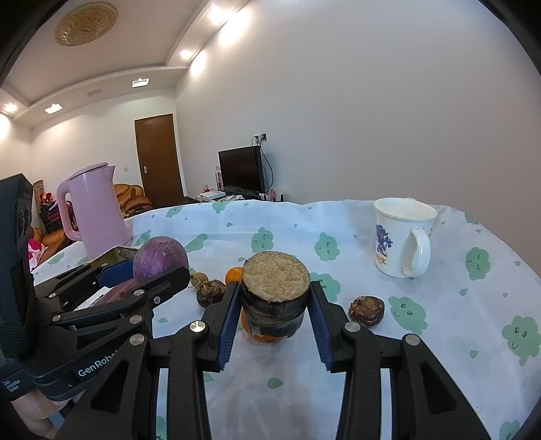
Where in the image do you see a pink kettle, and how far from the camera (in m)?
(96, 210), 0.35 meters
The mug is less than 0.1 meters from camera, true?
Nope.
